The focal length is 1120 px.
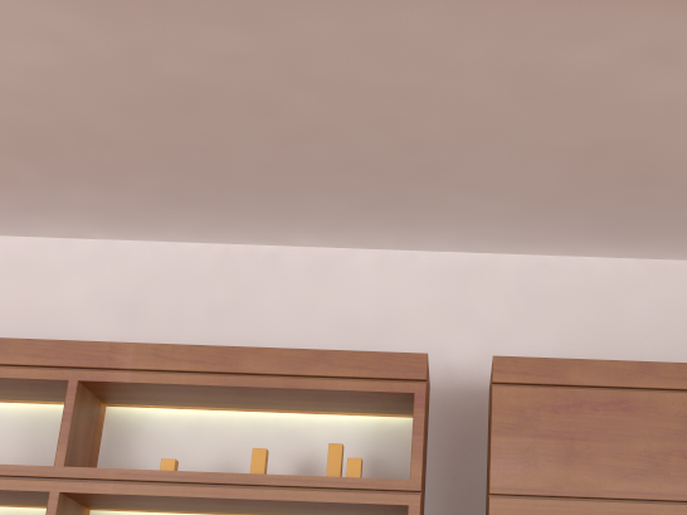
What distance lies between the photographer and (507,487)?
10.6 ft

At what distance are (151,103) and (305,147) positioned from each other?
17.9 inches

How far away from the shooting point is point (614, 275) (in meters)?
3.85

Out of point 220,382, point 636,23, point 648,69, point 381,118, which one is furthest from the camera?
point 220,382

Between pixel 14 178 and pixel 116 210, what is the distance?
342mm

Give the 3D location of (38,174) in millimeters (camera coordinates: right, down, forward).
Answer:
(-949, -258, 3623)

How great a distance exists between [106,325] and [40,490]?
0.74m

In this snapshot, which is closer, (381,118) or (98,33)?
(98,33)

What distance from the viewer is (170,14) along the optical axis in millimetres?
2744

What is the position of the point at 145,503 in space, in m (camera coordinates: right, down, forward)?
(-0.60, 0.75, 3.45)

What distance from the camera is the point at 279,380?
11.2 feet

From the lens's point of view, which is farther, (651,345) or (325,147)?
(651,345)

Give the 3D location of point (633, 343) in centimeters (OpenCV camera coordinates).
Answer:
(99, 29, 375)

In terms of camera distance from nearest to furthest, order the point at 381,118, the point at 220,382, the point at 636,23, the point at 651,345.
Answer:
the point at 636,23, the point at 381,118, the point at 220,382, the point at 651,345

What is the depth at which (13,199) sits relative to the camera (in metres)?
3.82

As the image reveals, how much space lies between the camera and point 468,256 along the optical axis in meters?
3.93

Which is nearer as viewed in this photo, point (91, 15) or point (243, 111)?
point (91, 15)

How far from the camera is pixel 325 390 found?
134 inches

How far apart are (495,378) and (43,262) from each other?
170cm

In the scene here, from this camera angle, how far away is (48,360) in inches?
139

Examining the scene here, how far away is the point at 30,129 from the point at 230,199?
657mm

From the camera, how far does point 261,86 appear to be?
119 inches

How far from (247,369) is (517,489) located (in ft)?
2.94
